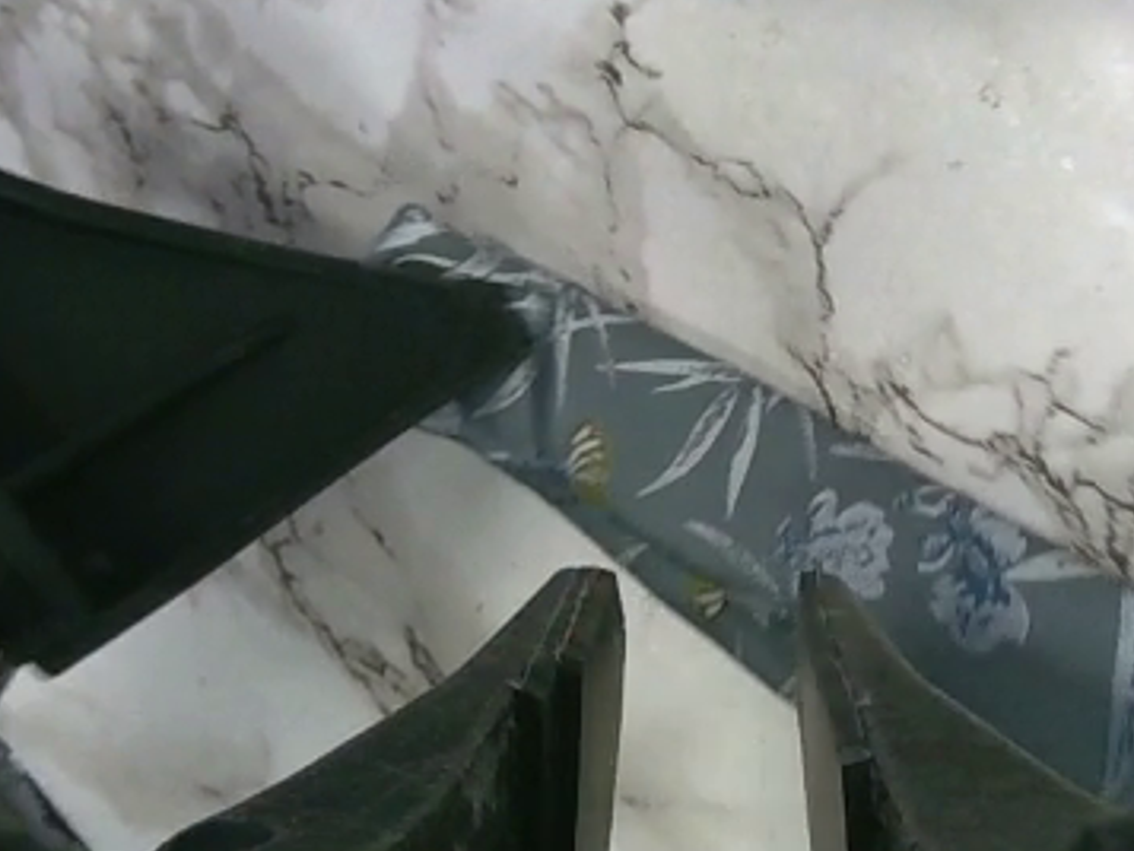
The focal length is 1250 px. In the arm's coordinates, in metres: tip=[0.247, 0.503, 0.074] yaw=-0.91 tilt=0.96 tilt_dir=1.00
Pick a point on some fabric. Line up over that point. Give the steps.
Fabric: pixel (709, 481)
Going straight down, the gripper lands at: (855, 571)
Offset right in the image ≈ -0.025 m
Offset up in the image ≈ 0.014 m
Image right, in the arm's axes = (cos(yaw), sin(yaw)) = (cos(-0.91), sin(-0.91)) = (0.614, -0.790)
Image up, in the arm's axes = (-sin(yaw), cos(yaw)) = (0.790, 0.614)
Move = offset right × image right + offset up × image up = -0.025 × (0.614, -0.790) + 0.014 × (0.790, 0.614) = (-0.004, 0.028) m
Target = tip + move = (0.247, 0.503) + (-0.004, 0.028) = (0.243, 0.531) m
Length of the move = √((-0.004)² + 0.028²) = 0.028 m
Lined up before the move (within 0.02 m)? 0.028 ≥ 0.02, so no
